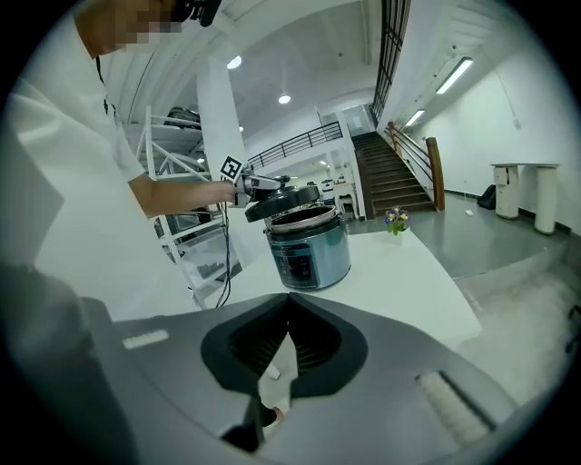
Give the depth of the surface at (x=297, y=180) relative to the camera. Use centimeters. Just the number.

718.0

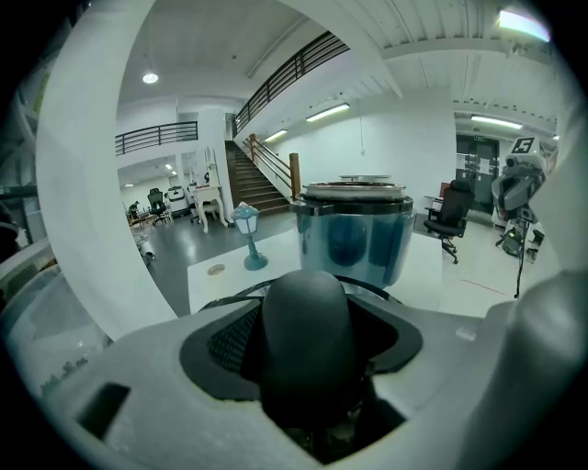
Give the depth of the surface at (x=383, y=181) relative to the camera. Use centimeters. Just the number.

239.6

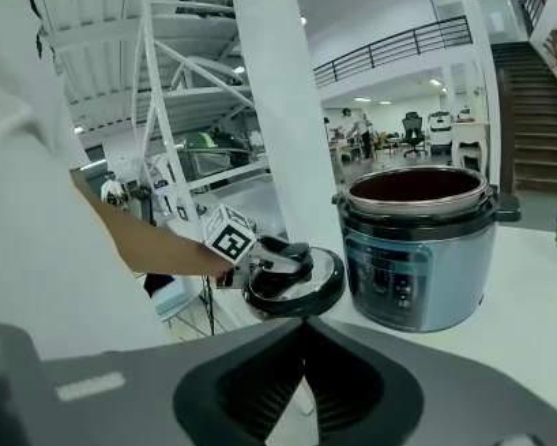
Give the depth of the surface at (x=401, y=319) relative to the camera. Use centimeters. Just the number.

23.3

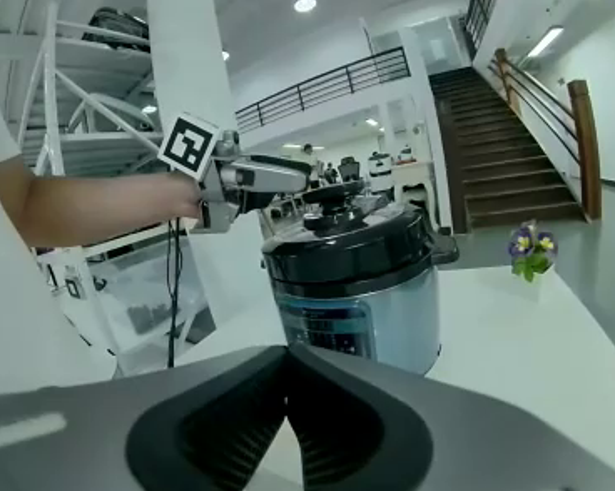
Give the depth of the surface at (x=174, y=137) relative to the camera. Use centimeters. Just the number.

26.4

